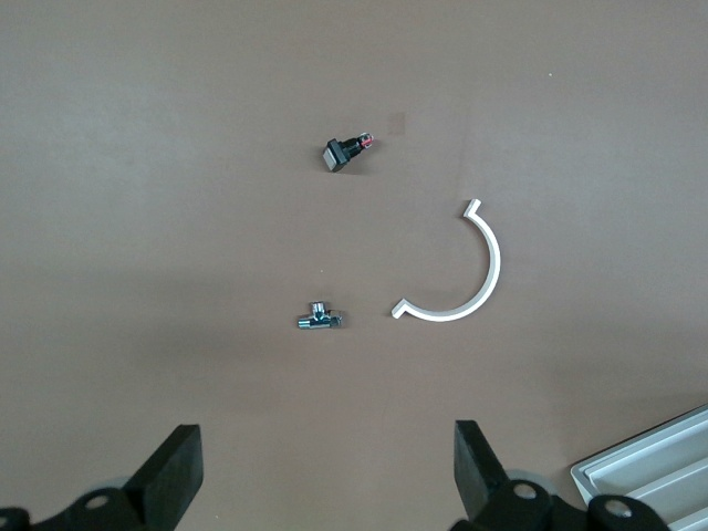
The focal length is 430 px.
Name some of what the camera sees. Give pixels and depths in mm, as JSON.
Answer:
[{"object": "fitting", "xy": [321, 321], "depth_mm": 595}, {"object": "button", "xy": [344, 151], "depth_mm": 540}, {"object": "strip", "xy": [495, 260], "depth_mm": 587}]

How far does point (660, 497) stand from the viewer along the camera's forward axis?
537mm

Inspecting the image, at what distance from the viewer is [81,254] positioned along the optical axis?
595mm

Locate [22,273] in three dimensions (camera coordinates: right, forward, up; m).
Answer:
(-0.471, 0.598, -0.005)

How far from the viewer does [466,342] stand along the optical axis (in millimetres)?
615

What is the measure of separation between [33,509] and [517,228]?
82.9 centimetres

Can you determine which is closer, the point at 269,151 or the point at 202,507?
the point at 269,151

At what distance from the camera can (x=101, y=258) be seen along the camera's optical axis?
1.956ft

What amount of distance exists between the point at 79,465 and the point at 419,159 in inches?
26.44

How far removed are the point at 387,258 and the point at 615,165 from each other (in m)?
0.34

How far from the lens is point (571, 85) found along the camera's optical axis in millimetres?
568

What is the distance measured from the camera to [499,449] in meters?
0.64

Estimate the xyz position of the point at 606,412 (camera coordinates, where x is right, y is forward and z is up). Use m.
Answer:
(0.369, 0.629, -0.210)

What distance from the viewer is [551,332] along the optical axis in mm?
613

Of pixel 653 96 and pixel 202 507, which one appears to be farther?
pixel 202 507

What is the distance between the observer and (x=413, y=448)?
0.64m

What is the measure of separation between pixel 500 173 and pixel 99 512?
57.9 cm
